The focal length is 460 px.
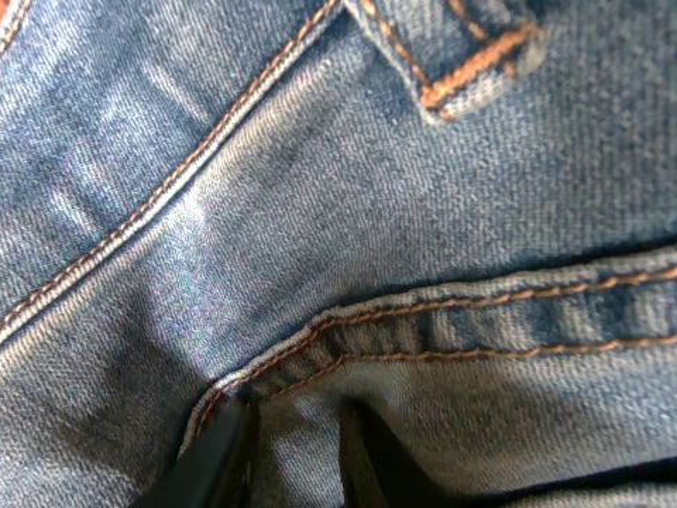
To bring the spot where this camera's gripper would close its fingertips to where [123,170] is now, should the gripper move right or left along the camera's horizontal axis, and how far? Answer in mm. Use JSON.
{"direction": "left", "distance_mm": 34}

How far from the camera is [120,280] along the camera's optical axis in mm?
91

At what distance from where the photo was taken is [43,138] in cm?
8.8

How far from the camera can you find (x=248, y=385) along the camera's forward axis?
0.307 feet

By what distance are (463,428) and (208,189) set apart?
0.211ft

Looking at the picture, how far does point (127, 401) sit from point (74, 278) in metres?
0.03

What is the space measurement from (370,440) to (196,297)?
0.04m

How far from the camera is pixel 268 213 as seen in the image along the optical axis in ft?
0.28

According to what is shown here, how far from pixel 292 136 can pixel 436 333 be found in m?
0.04

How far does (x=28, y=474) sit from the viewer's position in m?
0.09

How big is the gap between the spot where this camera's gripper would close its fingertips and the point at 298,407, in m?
0.004

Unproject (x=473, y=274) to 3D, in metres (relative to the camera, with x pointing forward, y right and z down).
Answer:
(0.081, 0.023, 0.004)

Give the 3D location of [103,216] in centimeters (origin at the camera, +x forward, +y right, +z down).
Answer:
(8.9, -4.7, -0.8)

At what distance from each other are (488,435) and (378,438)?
0.076 ft

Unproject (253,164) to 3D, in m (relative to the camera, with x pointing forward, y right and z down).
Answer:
(0.082, -0.016, -0.016)

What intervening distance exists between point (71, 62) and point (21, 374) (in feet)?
0.21

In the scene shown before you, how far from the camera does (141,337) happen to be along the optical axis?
0.09 meters

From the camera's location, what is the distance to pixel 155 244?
89 mm

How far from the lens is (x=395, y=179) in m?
0.08

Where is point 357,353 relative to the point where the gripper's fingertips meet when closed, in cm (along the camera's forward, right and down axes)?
(-0.6, 1.2, -1.5)

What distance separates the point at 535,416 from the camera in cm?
8.2
